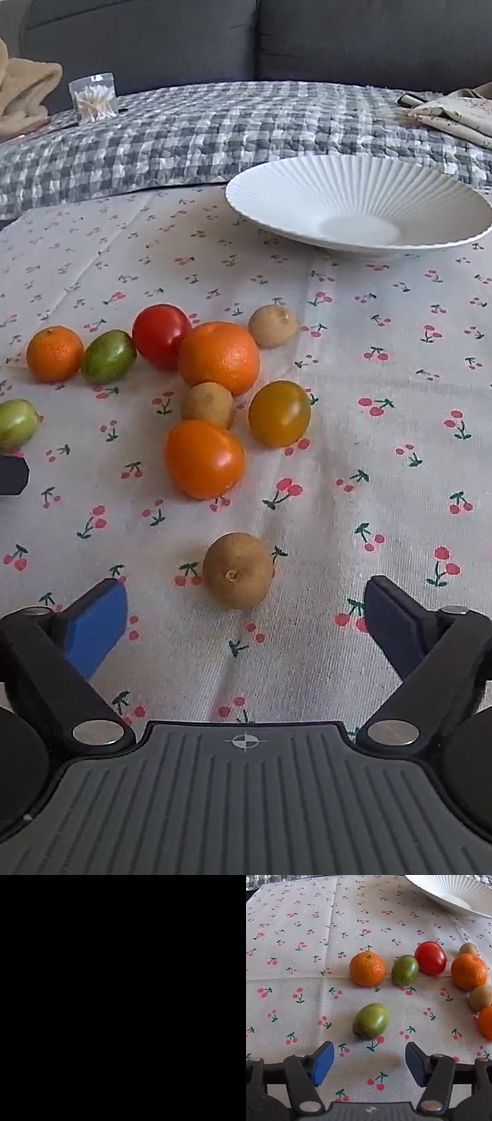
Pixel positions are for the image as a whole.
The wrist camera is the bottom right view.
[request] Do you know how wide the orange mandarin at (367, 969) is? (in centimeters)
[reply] 3.7 centimeters
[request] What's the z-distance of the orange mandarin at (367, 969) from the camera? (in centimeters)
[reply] 19.9 centimeters
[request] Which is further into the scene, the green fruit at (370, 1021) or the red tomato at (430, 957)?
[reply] The red tomato
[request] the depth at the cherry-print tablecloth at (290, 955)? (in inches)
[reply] 9.4 inches
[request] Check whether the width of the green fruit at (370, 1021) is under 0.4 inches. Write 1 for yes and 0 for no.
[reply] 0
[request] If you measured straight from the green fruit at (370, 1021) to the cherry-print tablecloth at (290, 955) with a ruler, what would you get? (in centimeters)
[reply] 14.2 centimeters
